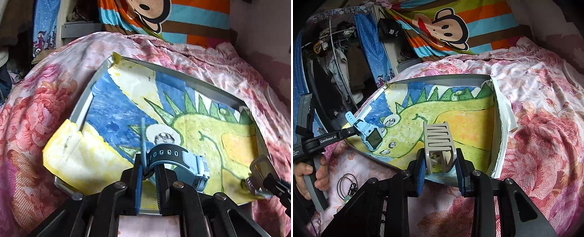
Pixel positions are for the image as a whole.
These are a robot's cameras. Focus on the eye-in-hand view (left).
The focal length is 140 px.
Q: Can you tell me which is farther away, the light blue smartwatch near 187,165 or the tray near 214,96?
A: tray
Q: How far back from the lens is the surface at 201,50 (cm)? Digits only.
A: 116.5
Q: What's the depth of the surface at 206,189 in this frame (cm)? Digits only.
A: 15.6
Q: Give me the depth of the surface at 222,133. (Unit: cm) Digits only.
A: 24.2
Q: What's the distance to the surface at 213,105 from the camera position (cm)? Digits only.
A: 28.9
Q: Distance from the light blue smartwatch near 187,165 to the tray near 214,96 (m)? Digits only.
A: 0.251
